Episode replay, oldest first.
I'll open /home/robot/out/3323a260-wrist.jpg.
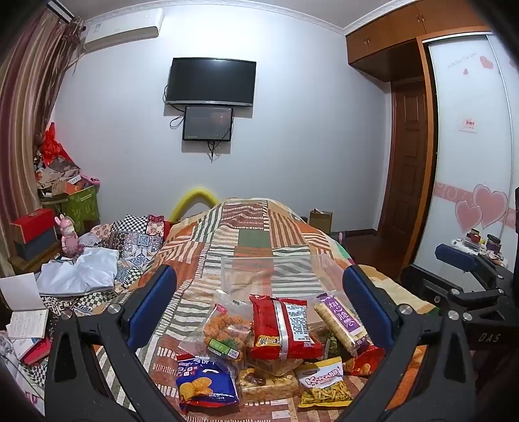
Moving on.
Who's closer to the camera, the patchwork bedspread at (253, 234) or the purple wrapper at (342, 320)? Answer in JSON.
{"answer": "purple wrapper"}
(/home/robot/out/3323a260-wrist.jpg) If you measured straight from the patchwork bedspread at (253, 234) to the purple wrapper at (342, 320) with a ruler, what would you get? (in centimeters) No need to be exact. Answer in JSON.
{"answer_cm": 49}
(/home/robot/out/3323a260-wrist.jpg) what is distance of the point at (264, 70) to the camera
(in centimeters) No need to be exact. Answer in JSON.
{"answer_cm": 149}
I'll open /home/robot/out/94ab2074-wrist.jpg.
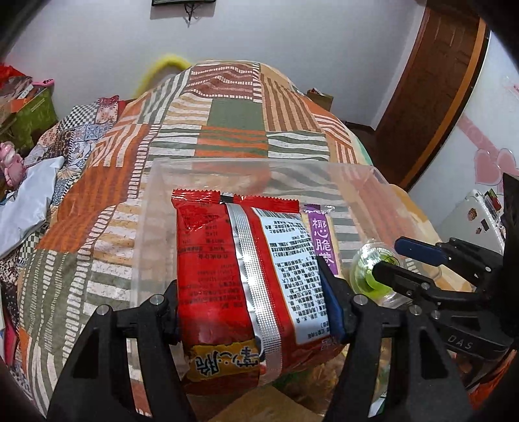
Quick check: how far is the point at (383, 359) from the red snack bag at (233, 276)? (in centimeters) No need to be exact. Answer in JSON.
{"answer_cm": 19}
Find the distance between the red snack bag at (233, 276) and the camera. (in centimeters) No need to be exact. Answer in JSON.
{"answer_cm": 8}
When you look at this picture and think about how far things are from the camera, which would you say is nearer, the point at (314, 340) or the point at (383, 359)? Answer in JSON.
{"answer": "point at (314, 340)"}
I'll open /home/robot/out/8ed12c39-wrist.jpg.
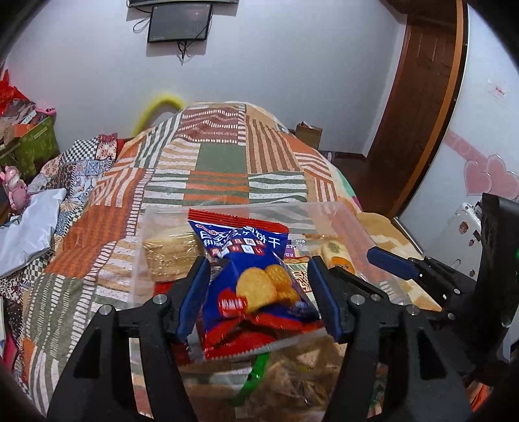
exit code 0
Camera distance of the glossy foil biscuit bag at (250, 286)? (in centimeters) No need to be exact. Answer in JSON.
{"answer_cm": 11}
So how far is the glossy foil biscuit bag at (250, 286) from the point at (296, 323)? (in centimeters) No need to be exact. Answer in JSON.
{"answer_cm": 4}
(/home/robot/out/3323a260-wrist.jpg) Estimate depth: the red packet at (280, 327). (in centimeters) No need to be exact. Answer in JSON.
{"answer_cm": 21}
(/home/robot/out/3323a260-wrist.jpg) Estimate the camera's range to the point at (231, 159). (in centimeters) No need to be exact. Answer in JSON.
{"answer_cm": 166}
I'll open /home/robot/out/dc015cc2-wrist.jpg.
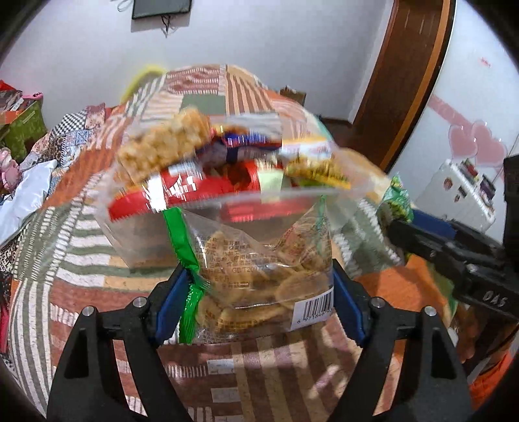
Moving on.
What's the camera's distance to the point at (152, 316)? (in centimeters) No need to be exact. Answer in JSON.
{"answer_cm": 6}
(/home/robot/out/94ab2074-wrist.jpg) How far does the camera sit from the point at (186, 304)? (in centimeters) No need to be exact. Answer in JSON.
{"answer_cm": 7}
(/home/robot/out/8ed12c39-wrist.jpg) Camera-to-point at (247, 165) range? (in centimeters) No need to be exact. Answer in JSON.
{"answer_cm": 43}
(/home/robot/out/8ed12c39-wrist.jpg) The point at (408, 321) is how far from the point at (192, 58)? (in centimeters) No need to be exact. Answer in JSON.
{"answer_cm": 153}
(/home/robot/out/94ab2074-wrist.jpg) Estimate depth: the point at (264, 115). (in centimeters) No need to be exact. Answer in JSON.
{"answer_cm": 39}
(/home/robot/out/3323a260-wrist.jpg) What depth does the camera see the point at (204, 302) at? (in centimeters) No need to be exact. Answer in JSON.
{"answer_cm": 37}
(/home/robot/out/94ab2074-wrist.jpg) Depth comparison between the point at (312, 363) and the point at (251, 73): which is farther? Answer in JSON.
{"answer": "point at (251, 73)"}
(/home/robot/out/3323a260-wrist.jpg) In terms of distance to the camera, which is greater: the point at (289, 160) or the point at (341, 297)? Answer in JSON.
{"answer": "point at (289, 160)"}
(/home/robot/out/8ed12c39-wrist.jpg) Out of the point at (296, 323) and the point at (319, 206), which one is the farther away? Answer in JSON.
{"answer": "point at (319, 206)"}
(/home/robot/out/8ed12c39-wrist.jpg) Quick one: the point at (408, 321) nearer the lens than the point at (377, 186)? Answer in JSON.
{"answer": true}
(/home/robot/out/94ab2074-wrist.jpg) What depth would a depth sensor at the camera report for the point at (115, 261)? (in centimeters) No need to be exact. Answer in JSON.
{"answer_cm": 16}
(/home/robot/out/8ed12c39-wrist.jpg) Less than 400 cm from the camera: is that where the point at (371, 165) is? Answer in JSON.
{"answer": true}
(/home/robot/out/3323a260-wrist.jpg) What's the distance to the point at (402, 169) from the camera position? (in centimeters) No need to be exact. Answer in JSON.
{"answer_cm": 182}
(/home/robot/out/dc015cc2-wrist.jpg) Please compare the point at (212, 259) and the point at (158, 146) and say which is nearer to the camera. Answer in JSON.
{"answer": "point at (212, 259)"}
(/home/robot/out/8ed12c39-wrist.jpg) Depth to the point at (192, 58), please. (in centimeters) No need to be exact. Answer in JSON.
{"answer_cm": 101}
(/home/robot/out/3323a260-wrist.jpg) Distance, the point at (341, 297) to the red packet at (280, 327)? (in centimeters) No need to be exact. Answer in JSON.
{"answer_cm": 17}
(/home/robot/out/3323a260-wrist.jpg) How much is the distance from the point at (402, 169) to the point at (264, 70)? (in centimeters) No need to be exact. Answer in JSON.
{"answer_cm": 179}
